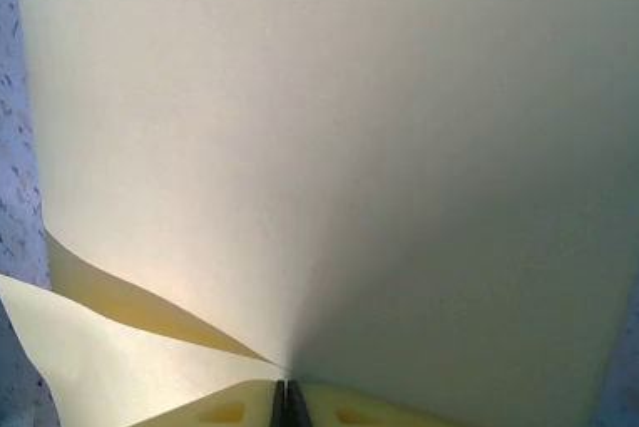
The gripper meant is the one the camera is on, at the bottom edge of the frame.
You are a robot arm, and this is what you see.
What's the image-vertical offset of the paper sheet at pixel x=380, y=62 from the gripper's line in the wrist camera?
up: 2.0 in
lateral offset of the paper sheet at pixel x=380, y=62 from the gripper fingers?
right: 0.4 in
